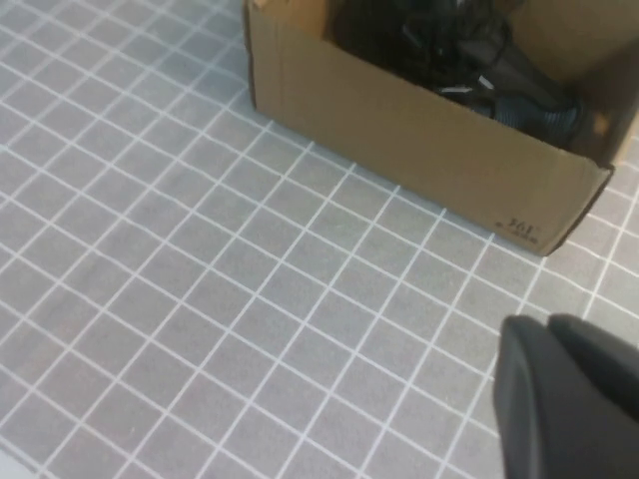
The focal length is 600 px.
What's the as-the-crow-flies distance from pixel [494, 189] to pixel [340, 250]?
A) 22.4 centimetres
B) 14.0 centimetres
B) 14.0 centimetres

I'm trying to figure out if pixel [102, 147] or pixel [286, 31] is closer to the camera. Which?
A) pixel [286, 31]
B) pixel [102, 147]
A) pixel [286, 31]

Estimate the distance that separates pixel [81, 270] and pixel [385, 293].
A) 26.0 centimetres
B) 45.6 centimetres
A) 26.0 centimetres

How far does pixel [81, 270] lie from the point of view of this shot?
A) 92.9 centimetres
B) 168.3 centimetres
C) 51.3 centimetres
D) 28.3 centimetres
C) 51.3 centimetres

